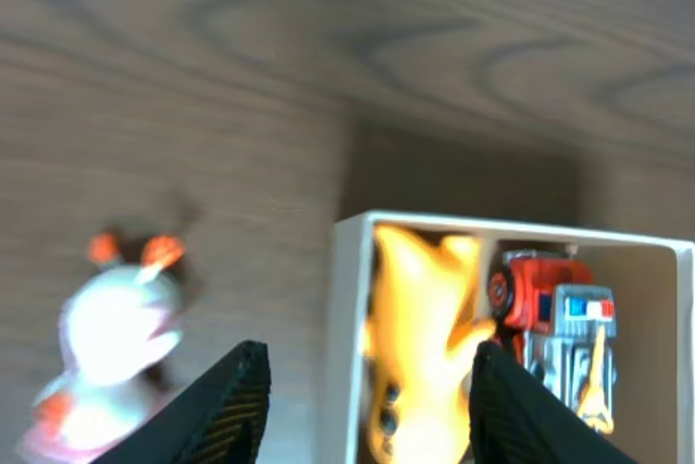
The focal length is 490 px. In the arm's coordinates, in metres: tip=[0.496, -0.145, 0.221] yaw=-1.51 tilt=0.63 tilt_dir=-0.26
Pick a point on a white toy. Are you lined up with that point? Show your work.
White toy: at (120, 330)
Going straight down, the gripper lands at: (279, 293)
Offset right in the image ≈ -0.084 m
Offset up in the image ≈ -0.016 m
Image right, in the arm's axes = (cos(yaw), sin(yaw)) = (cos(-1.51), sin(-1.51)) = (0.061, -0.998)
Image up, in the arm's axes = (-sin(yaw), cos(yaw)) = (0.998, 0.061)
Move = offset right * image right + offset up * image up = -0.084 * (0.061, -0.998) + (-0.016) * (0.998, 0.061) = (-0.021, 0.083) m
Goal = tip + move = (0.496, -0.145) + (-0.021, 0.083) = (0.475, -0.062) m
Length of the move = sqrt((-0.021)^2 + 0.083^2) = 0.086 m
Lined up (within 0.02 m)? 0.086 >= 0.02, so no
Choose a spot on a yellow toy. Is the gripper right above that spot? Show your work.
Yellow toy: at (422, 334)
Going straight down, the gripper lands at: (279, 293)
Offset right in the image ≈ 0.073 m
Offset up in the image ≈ -0.017 m
Image right, in the arm's axes = (cos(yaw), sin(yaw)) = (cos(-1.51), sin(-1.51)) = (0.061, -0.998)
Image up, in the arm's axes = (-sin(yaw), cos(yaw)) = (0.998, 0.061)
Move = offset right * image right + offset up * image up = 0.073 * (0.061, -0.998) + (-0.017) * (0.998, 0.061) = (-0.013, -0.074) m
Goal = tip + move = (0.496, -0.145) + (-0.013, -0.074) = (0.483, -0.219) m
Length of the move = sqrt((-0.013)^2 + (-0.074)^2) = 0.075 m
Lined up (within 0.02 m)? 0.075 >= 0.02, so no
